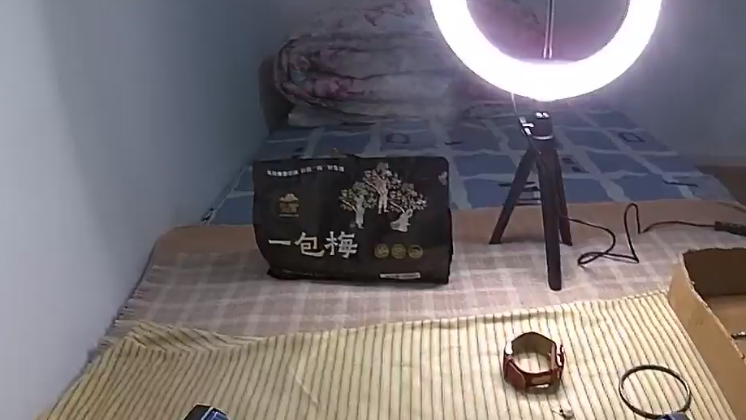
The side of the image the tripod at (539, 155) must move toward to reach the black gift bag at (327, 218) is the left.
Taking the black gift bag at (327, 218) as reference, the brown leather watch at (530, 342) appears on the right side in the photo.
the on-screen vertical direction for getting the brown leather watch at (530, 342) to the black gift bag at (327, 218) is up
